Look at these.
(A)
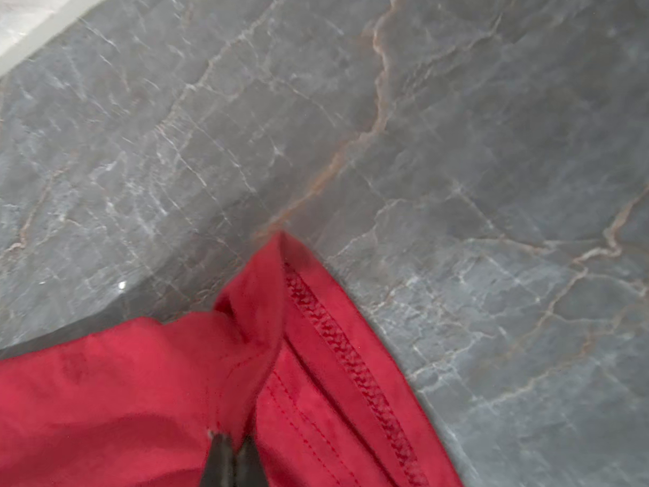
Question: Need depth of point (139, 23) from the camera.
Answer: Approx. 0.191 metres

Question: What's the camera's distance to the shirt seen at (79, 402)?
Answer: Approx. 0.173 metres

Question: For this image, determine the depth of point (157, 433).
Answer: Approx. 0.165 metres

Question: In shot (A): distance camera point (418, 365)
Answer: Approx. 0.162 metres

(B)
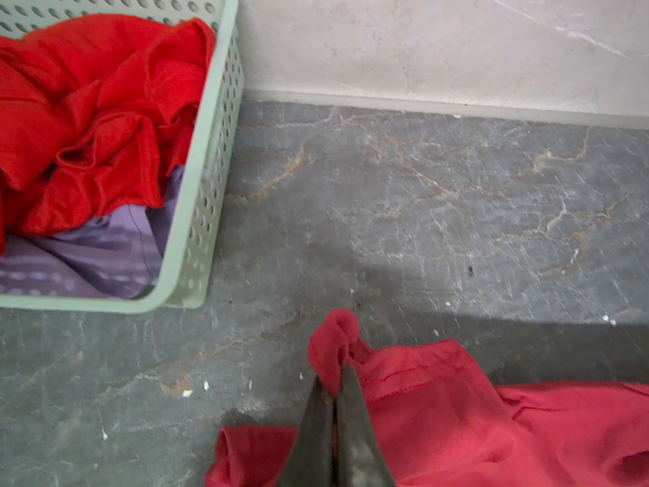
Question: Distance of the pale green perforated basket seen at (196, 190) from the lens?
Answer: Approx. 0.175 metres

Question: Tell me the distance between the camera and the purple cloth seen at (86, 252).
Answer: Approx. 0.225 metres

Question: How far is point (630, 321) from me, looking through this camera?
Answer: Approx. 0.242 metres

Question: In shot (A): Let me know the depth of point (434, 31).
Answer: Approx. 0.172 metres

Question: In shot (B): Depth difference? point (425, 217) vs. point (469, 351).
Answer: Approx. 0.036 metres

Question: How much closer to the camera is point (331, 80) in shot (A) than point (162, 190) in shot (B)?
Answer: 0.070 metres

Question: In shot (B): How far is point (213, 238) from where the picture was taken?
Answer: Approx. 0.240 metres

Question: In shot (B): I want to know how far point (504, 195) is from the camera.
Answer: Approx. 0.277 metres

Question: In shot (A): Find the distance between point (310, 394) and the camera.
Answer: Approx. 0.159 metres

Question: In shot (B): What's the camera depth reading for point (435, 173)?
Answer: Approx. 0.282 metres

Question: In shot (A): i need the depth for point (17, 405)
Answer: Approx. 0.176 metres

